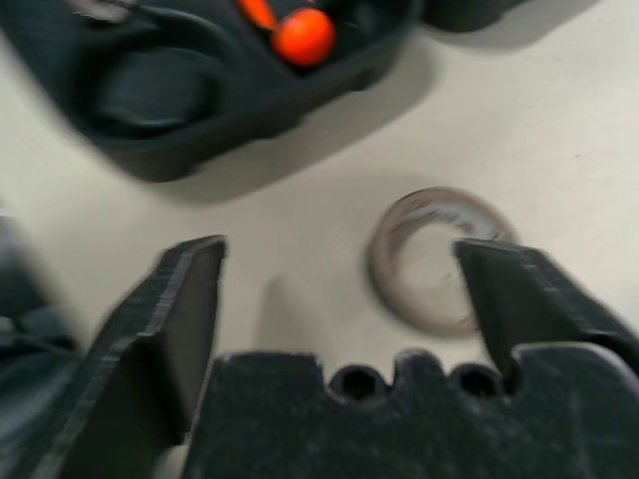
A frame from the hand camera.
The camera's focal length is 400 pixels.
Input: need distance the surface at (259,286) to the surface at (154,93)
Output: 7.5 centimetres
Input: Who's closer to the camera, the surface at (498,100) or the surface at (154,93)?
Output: the surface at (154,93)
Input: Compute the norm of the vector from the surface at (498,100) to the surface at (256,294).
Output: 12.8 centimetres
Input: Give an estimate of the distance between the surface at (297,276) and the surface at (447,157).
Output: 7.6 centimetres
